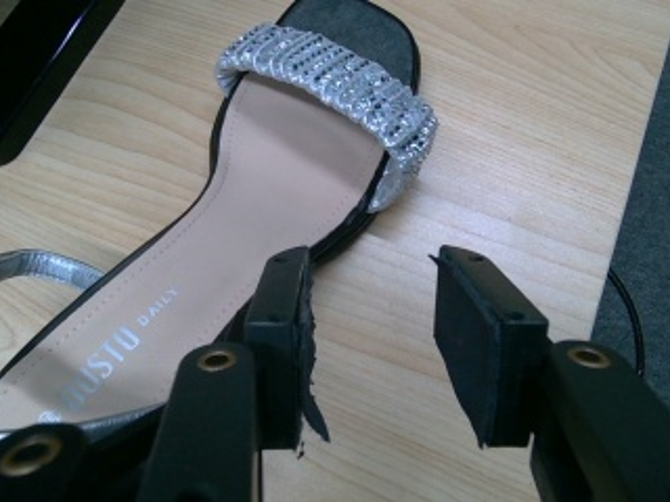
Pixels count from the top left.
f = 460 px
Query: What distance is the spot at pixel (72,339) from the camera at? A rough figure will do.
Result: 0.14 m
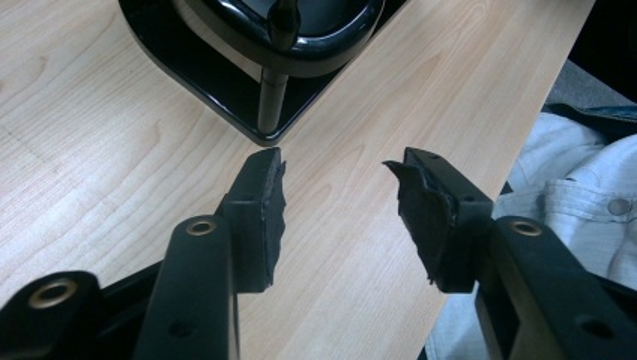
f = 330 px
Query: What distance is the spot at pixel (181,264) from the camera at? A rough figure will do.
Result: 0.06 m
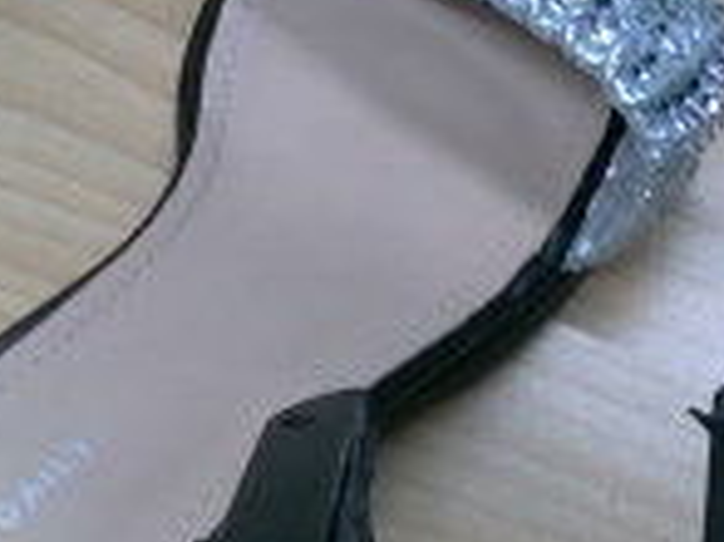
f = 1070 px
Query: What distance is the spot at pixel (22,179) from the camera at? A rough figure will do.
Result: 0.21 m
